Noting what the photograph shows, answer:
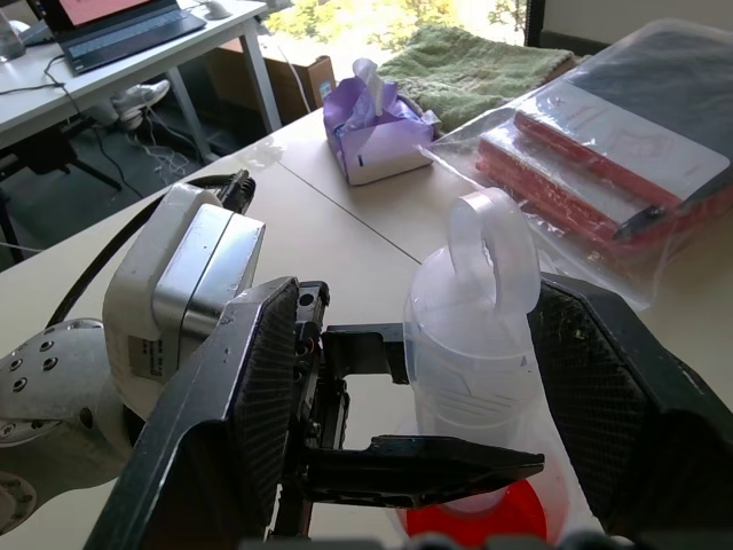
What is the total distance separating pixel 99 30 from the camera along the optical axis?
1172 mm

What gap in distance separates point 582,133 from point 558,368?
0.34 m

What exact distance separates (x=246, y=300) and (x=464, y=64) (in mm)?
601

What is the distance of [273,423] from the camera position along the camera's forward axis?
3.02 inches

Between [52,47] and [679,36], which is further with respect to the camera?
[52,47]

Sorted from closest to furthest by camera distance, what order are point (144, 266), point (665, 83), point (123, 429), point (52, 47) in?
point (144, 266) < point (123, 429) < point (665, 83) < point (52, 47)

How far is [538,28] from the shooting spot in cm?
81.6

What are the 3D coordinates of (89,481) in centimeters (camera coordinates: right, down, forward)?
(-10.3, 7.9, 17.0)

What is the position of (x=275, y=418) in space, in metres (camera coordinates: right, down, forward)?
(-0.015, 0.025, 0.079)

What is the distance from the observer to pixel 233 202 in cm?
14.6

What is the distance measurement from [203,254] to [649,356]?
0.10 metres

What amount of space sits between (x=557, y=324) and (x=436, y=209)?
347mm

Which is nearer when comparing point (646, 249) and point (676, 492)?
point (676, 492)

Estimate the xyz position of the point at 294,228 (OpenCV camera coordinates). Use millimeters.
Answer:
(-62, -45, 437)

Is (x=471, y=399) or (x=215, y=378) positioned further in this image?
(x=471, y=399)

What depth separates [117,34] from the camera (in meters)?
1.14

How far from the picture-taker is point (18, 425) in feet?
0.51

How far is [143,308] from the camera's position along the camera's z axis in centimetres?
11.0

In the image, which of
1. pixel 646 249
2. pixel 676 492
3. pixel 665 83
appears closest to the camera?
pixel 676 492

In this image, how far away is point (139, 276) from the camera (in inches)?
4.30

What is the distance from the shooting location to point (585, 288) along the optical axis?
0.08 metres

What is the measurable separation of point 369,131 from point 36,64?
1.09m
